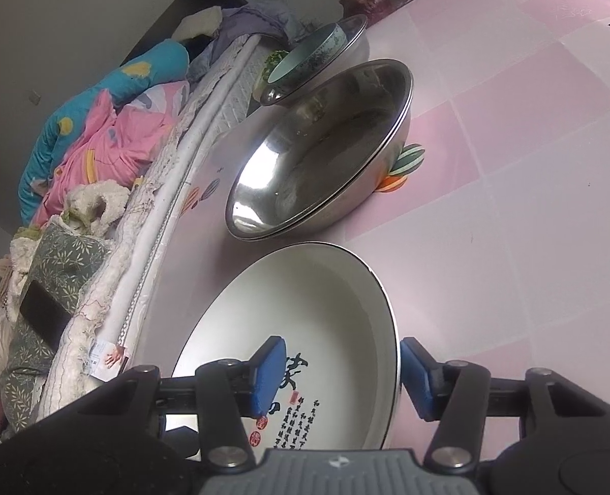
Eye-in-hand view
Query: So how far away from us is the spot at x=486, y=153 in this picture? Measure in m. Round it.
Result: The spot at x=486, y=153 is at a depth of 0.21m.
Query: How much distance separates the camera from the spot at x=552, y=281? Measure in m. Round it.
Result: The camera sees the spot at x=552, y=281 at a depth of 0.14m.
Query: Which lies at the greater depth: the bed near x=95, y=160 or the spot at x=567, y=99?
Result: Of the pair the bed near x=95, y=160 and the spot at x=567, y=99, the one farther out is the bed near x=95, y=160.
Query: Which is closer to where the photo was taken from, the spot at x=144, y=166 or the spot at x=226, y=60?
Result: Measured from the camera, the closer of the spot at x=144, y=166 and the spot at x=226, y=60 is the spot at x=144, y=166.
